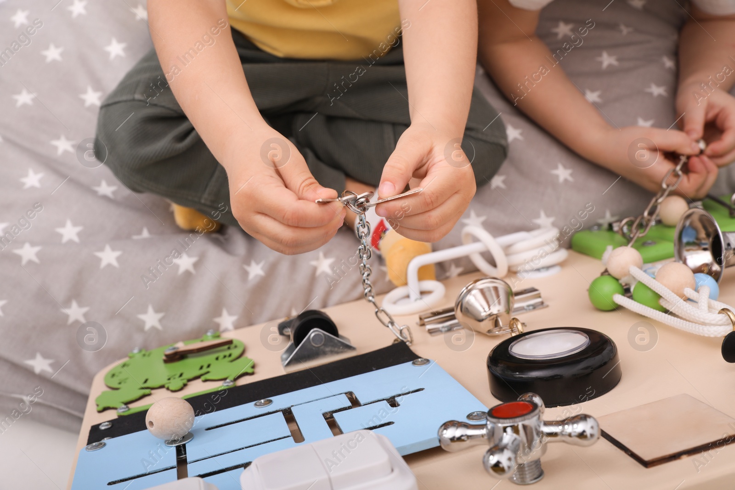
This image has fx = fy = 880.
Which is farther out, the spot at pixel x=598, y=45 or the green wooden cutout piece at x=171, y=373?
The spot at pixel x=598, y=45.

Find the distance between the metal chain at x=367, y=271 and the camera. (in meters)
Around 0.506 m.

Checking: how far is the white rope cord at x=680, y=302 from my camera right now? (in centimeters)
Around 51.0 cm.

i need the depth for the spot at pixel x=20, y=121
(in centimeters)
Around 77.7 cm.

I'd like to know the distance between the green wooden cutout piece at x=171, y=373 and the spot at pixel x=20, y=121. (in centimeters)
Around 33.0 cm.

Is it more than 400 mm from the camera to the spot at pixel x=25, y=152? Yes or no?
Yes.

